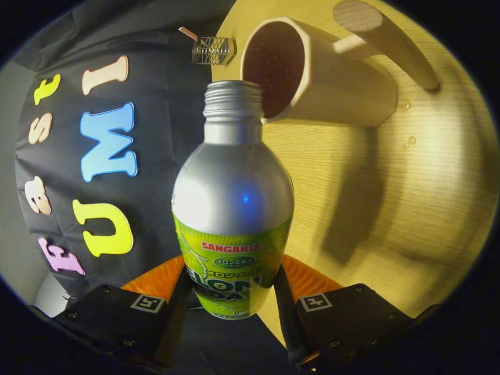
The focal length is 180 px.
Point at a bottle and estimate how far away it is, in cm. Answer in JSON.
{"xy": [232, 198], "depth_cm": 7.3}
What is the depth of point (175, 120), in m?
0.68
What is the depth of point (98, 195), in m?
0.64
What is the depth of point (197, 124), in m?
0.71
